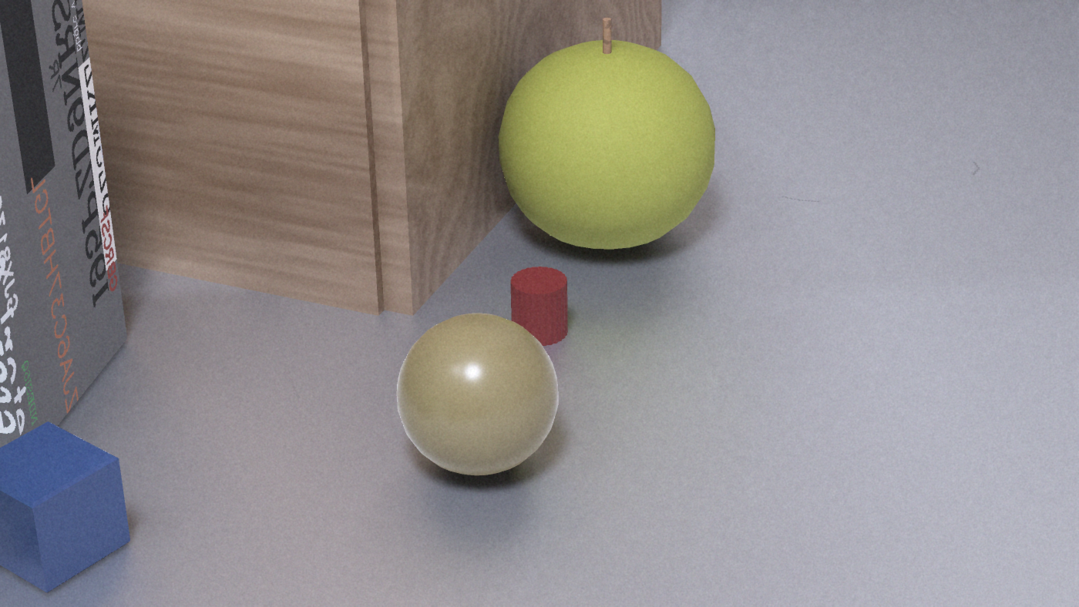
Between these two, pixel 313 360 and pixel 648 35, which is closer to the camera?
pixel 313 360

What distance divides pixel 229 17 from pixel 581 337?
0.129 metres

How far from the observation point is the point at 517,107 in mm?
599

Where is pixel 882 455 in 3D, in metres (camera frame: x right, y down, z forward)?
(0.086, 0.038, 0.525)

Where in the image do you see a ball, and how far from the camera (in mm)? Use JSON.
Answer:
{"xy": [477, 394], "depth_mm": 495}

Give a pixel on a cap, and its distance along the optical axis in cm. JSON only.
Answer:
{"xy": [540, 303], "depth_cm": 56.6}

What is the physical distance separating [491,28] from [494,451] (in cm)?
15.4

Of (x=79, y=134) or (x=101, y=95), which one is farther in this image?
(x=101, y=95)

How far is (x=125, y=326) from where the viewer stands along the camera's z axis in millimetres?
576

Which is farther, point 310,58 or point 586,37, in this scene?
point 586,37

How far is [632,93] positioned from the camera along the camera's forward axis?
1.925 ft

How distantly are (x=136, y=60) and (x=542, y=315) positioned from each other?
0.437 ft

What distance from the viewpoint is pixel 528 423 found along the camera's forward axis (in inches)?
19.73

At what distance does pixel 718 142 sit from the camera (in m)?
0.682

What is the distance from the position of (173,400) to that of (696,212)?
17.7 cm

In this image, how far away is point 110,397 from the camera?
1.818ft

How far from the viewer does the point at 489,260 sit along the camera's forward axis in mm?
615

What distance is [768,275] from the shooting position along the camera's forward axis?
60.5 centimetres

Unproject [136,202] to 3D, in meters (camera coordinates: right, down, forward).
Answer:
(-0.116, -0.029, 0.604)
